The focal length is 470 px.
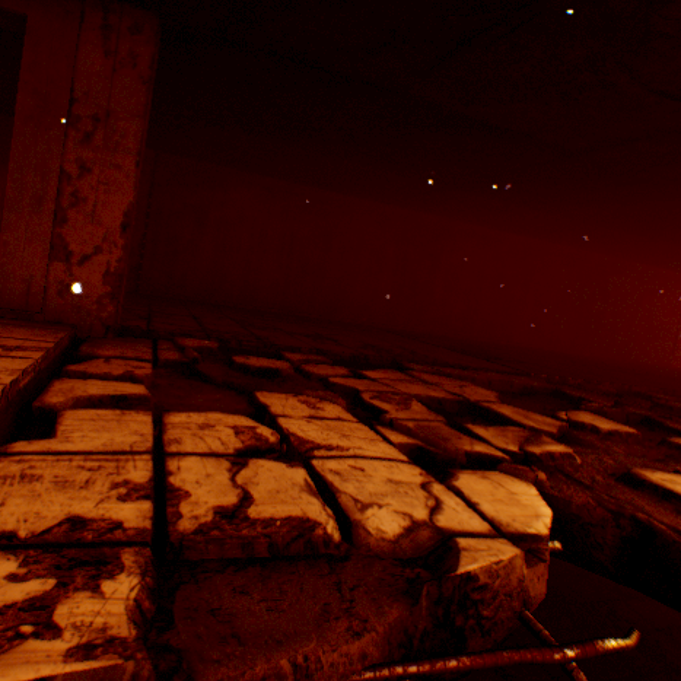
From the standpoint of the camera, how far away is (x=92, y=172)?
3.60 meters

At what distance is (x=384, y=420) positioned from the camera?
2.76m

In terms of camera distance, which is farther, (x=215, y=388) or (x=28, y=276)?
(x=28, y=276)

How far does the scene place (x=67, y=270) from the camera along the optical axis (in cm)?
365

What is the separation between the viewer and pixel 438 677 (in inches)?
54.6

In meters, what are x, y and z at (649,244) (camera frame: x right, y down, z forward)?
(6.48, -2.09, 10.32)

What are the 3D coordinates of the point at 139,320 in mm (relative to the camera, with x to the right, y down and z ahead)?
(-2111, -224, 4699)

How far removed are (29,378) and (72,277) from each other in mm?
1684

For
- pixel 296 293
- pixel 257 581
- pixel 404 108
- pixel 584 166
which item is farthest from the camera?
pixel 296 293

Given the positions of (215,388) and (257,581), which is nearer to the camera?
(257,581)

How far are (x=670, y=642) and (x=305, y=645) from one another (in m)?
7.37

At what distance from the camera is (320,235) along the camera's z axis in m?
9.61

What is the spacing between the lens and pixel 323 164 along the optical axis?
7477 millimetres

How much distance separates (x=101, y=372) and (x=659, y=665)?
22.6 ft

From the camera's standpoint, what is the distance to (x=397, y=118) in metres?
5.17

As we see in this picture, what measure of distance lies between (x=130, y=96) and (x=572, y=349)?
12.1 meters

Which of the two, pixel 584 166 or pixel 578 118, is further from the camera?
pixel 584 166

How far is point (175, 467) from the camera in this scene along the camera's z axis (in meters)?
1.62

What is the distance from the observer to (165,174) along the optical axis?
325 inches

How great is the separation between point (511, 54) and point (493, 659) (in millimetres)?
4049

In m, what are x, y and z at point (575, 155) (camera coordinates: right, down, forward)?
(2.79, -2.24, 5.71)

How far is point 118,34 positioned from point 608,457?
15.3ft

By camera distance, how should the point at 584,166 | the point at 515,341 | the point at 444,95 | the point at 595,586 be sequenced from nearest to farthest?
the point at 444,95 < the point at 584,166 < the point at 595,586 < the point at 515,341
